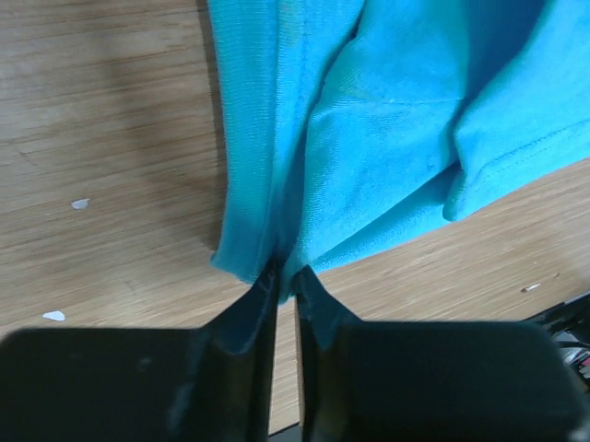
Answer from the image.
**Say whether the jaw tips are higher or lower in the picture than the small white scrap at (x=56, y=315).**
higher

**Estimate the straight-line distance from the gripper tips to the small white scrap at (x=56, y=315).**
9 cm

